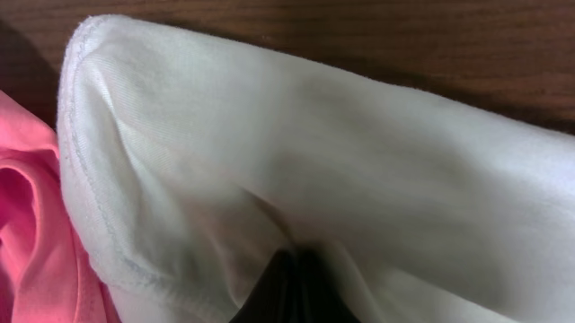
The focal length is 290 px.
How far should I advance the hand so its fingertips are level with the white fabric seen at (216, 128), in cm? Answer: 3.2 cm
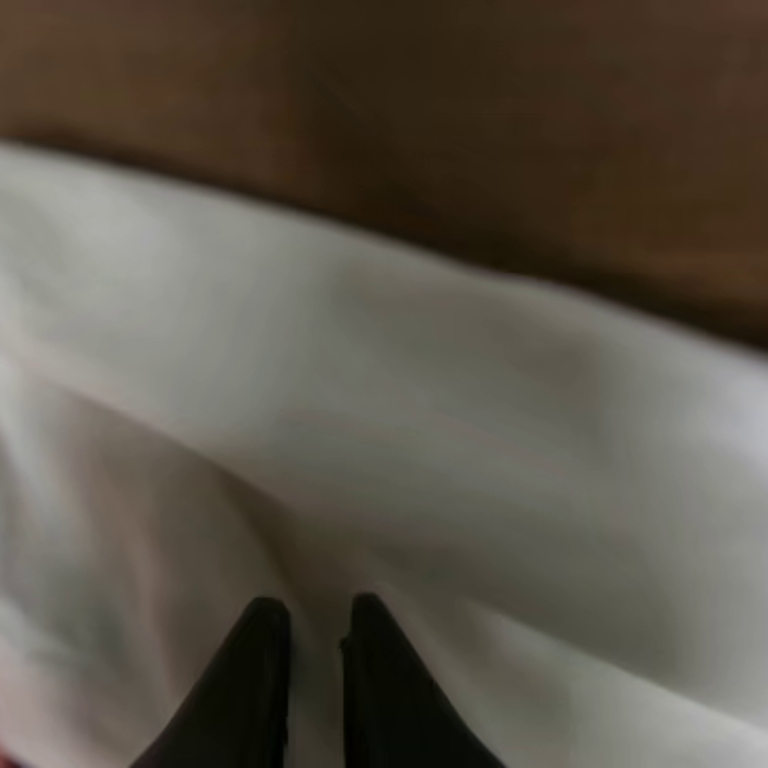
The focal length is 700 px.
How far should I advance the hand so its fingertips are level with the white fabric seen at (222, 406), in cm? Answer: 3.9 cm
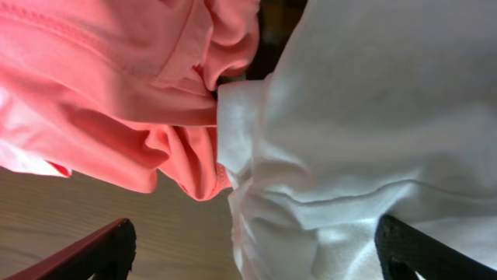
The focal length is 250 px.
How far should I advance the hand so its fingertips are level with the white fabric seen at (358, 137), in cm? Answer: 1.1 cm
